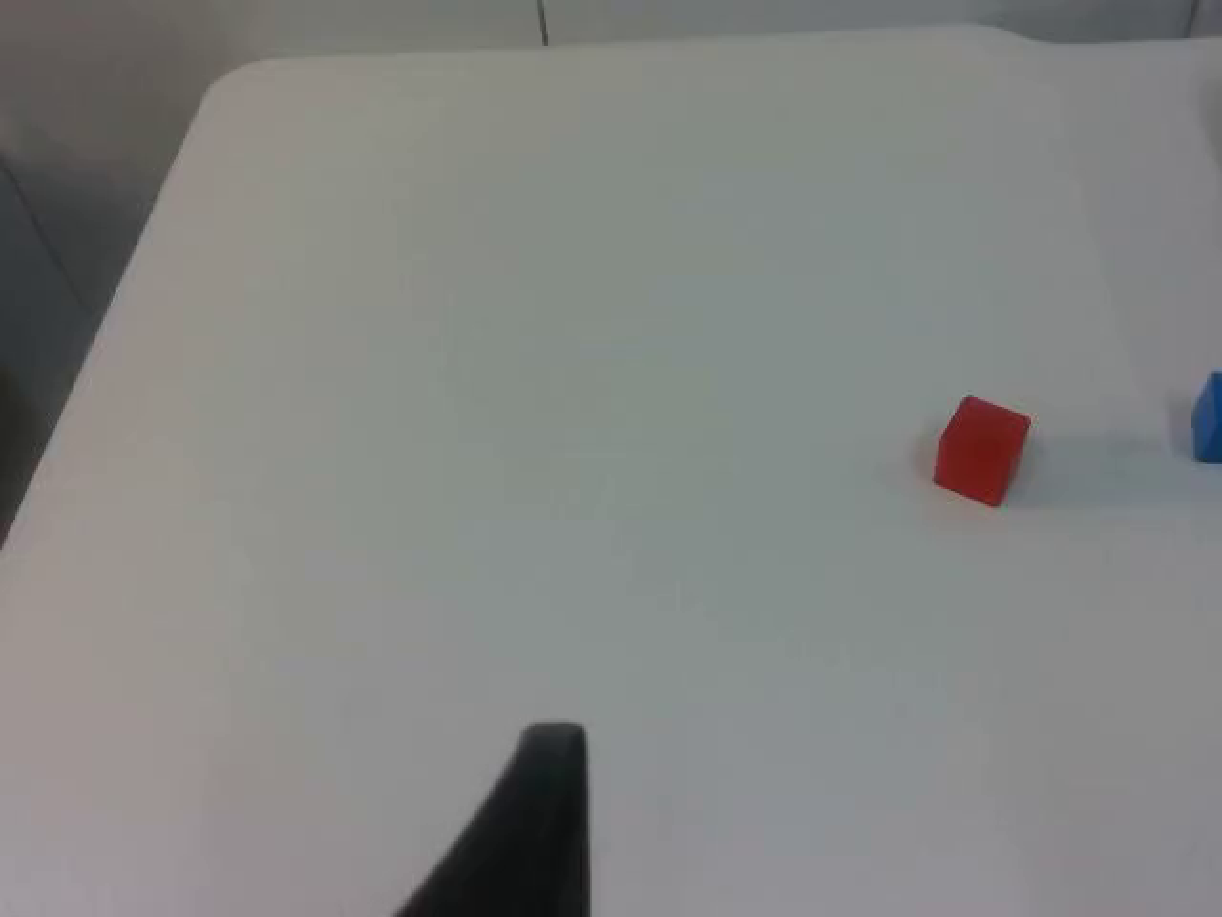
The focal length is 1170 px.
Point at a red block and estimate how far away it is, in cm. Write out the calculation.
Position in the image: (982, 440)
Edges: (962, 494), (996, 405)
Apparent size = sqrt((996 - 962)^2 + (494 - 405)^2) = 95 px
Physical size ≈ 4.0 cm
Depth = focal length * physical size / apparent size = 1170 * 4.0 / 95 = 49.3 cm
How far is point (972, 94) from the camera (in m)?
0.684
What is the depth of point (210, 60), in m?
0.759
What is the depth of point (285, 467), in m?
0.536
